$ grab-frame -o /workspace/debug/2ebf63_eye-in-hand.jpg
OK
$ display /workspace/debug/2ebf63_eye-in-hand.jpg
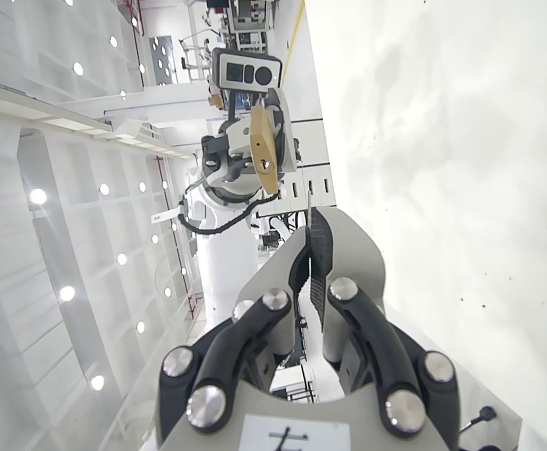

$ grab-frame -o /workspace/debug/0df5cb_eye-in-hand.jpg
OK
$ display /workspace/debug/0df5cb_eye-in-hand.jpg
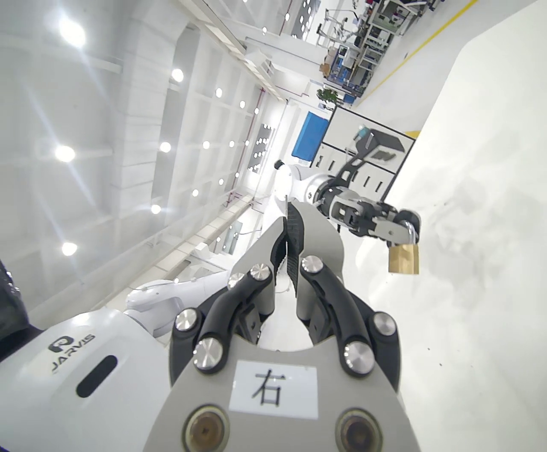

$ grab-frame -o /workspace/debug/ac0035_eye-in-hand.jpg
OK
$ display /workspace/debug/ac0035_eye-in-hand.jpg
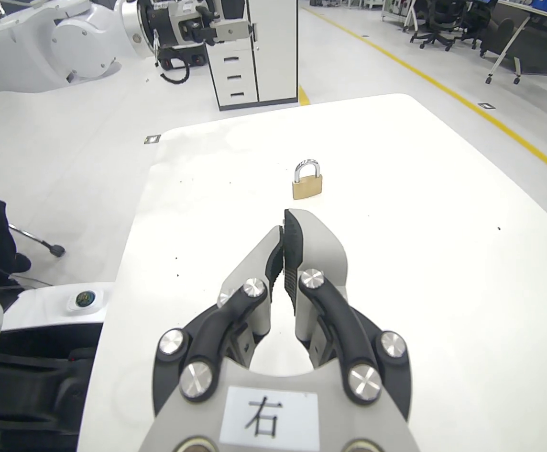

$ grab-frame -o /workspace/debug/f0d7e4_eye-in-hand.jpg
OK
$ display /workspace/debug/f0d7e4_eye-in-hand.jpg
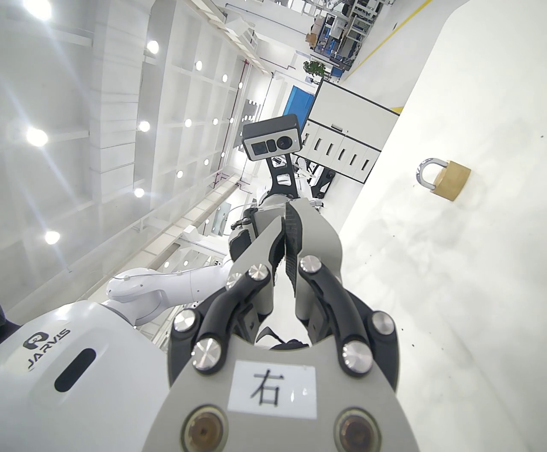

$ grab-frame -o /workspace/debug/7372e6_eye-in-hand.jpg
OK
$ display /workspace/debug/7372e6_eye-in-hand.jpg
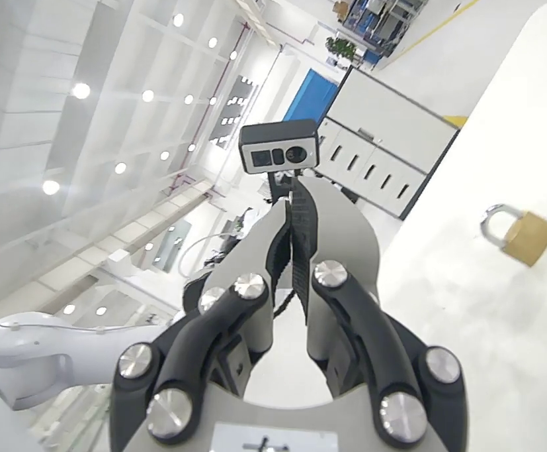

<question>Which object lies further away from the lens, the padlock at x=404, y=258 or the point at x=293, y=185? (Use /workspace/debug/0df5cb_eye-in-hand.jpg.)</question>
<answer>the point at x=293, y=185</answer>
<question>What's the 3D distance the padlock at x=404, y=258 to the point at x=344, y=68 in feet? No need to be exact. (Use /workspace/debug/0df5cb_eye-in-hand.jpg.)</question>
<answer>20 ft</answer>
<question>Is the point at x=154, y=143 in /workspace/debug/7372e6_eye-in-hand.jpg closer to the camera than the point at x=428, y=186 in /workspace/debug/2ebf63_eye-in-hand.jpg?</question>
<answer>no</answer>
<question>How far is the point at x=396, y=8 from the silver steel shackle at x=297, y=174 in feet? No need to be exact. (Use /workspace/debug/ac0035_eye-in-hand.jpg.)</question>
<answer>16 ft</answer>
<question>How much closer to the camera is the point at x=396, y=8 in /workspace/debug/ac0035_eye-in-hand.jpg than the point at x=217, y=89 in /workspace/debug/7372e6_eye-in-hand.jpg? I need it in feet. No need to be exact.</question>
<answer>9 ft</answer>
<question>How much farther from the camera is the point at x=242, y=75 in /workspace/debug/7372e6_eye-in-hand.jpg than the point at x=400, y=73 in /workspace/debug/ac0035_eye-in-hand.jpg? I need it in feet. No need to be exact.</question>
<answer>12 ft</answer>
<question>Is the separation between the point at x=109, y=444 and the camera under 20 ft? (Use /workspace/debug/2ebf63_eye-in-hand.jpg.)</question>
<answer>yes</answer>
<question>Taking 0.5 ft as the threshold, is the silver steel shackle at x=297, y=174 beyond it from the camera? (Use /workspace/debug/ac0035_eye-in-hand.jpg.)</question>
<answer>yes</answer>
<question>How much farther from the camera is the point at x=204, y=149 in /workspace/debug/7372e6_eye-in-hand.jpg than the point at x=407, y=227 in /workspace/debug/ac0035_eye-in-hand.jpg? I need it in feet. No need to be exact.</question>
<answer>20 ft</answer>
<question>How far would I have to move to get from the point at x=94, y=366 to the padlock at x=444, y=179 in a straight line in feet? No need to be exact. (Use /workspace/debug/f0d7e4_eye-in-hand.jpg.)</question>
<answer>2 ft</answer>
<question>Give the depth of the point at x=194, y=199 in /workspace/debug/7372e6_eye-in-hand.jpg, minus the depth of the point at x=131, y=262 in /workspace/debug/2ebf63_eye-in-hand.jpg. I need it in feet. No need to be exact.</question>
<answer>4 ft</answer>
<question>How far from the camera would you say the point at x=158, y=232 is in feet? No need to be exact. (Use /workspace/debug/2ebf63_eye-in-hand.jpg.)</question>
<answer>19 ft</answer>
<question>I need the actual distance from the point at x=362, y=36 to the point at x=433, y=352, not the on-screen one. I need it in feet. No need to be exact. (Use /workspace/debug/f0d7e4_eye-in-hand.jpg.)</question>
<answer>21 ft</answer>
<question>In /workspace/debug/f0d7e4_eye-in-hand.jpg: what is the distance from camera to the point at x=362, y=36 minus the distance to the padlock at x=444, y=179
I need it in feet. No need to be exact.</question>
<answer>14 ft</answer>
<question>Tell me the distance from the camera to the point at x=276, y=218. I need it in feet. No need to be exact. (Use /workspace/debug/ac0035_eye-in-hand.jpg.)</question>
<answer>1 ft</answer>
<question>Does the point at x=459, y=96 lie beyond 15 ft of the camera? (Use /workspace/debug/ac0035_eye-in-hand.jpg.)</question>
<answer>no</answer>
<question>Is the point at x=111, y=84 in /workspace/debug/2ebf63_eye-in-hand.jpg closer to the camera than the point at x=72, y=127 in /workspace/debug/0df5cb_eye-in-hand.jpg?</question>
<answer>no</answer>
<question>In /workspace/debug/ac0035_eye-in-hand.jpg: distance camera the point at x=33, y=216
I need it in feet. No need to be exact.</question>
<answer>5 ft</answer>
